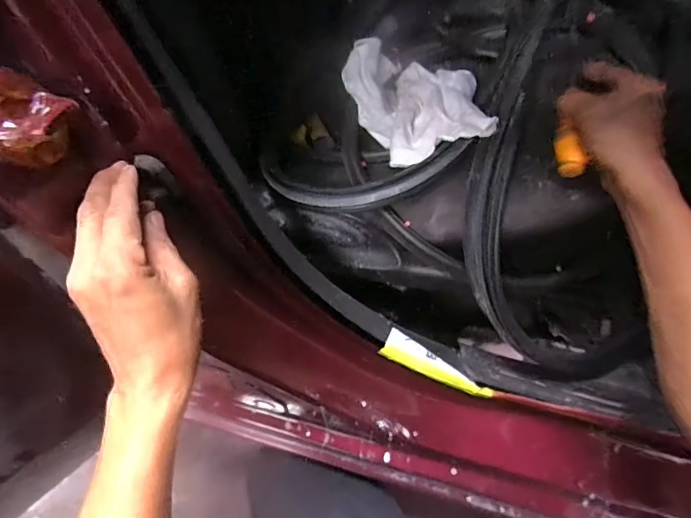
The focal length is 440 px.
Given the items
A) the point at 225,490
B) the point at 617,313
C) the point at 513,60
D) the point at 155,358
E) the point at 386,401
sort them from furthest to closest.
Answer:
1. the point at 225,490
2. the point at 617,313
3. the point at 386,401
4. the point at 513,60
5. the point at 155,358

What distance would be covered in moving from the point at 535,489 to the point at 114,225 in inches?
20.67

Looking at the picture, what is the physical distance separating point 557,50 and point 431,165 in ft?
0.775

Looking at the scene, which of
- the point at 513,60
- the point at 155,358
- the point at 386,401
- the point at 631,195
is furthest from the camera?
the point at 386,401

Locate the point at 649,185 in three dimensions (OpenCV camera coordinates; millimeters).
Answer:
(249, -60, 368)

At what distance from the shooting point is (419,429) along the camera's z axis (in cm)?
52.6

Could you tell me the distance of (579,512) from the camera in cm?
50.4

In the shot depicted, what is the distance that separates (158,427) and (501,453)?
407 mm

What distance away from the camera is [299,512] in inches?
20.70

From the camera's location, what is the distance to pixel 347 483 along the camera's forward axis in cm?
53.1

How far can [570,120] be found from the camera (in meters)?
0.423

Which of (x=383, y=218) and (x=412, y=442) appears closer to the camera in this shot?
(x=383, y=218)

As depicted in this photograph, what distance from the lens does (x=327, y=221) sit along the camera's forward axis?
1.721 feet

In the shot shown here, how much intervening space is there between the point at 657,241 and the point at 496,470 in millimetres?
316

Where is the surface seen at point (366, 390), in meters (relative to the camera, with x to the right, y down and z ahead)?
(0.024, 0.154, 0.515)

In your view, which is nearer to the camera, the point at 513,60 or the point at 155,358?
the point at 155,358

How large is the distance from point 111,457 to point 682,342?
41.9 cm

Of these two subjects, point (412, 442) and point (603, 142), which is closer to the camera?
point (603, 142)

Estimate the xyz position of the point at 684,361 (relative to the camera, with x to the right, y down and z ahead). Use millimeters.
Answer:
(259, 79, 345)

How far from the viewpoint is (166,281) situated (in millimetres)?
289

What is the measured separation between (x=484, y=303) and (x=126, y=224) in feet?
1.148

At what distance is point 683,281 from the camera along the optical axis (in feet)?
1.157

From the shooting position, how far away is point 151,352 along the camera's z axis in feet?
0.906
